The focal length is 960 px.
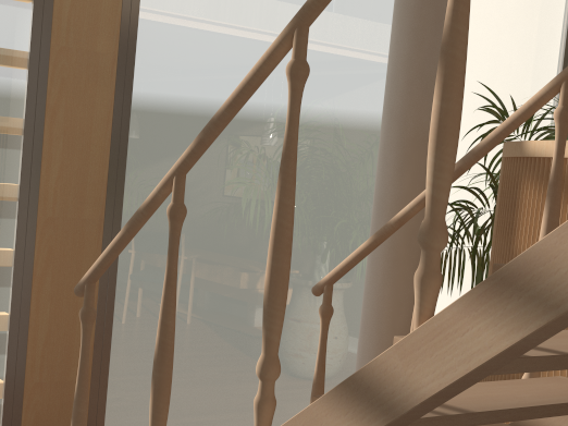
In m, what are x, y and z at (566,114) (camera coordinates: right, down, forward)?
(0.74, -0.26, 2.65)

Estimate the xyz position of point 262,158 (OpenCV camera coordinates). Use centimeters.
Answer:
(-12, -30, 528)

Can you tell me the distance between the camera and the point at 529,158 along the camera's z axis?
3.08 meters

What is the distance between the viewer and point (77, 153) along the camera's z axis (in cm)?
455

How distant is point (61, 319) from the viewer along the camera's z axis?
4570mm

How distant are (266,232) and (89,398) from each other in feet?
4.41

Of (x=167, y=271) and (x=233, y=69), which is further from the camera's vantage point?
(x=233, y=69)

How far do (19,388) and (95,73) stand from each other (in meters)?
1.54

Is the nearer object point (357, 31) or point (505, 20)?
point (357, 31)

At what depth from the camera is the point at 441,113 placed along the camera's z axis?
1743mm

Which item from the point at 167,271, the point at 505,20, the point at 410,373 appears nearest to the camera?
the point at 410,373

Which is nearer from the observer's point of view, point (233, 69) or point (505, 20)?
point (233, 69)

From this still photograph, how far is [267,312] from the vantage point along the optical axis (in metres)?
2.09

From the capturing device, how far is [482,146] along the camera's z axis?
2855mm

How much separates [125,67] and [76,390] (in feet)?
7.49

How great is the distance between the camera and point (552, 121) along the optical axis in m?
6.83

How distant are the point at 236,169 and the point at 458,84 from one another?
3.48 meters

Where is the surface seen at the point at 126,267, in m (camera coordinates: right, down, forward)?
(-0.79, 0.27, 4.79)

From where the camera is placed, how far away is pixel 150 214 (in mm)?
2517

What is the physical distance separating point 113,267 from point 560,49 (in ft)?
12.1

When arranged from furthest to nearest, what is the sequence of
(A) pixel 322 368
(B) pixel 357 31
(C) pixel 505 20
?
(C) pixel 505 20, (B) pixel 357 31, (A) pixel 322 368

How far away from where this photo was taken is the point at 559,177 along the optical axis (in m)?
2.67

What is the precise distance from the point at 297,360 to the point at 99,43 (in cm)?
217
